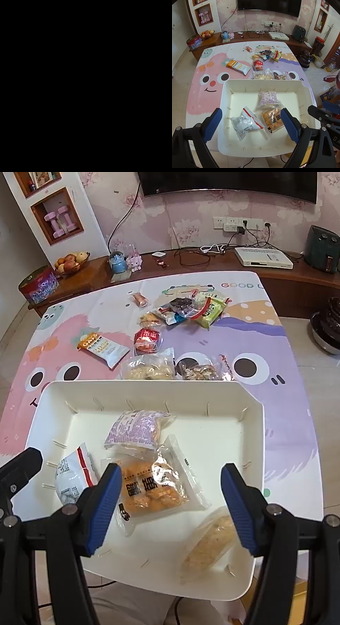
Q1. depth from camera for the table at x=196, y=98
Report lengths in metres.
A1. 0.302

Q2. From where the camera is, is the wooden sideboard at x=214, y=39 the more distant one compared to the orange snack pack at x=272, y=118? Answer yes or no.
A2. Yes.

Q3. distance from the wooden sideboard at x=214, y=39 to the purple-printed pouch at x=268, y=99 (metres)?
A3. 1.183

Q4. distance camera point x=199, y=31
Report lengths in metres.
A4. 0.909

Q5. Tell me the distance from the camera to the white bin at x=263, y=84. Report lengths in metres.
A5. 0.287

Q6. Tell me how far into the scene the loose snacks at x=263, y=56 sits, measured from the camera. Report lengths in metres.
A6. 0.416

